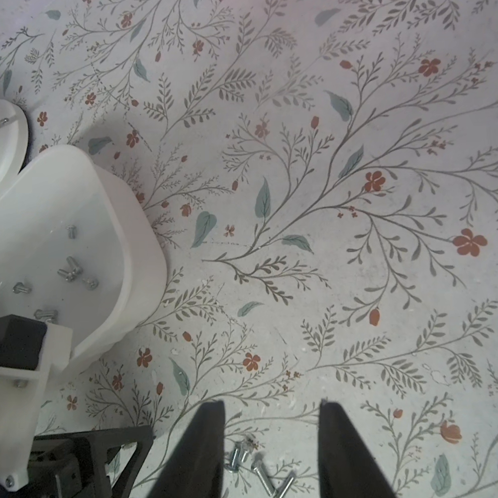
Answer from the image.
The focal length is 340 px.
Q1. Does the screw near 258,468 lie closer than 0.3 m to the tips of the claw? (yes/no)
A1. yes

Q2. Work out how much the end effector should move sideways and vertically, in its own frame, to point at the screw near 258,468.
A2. 0.009 m left, then 0.175 m down

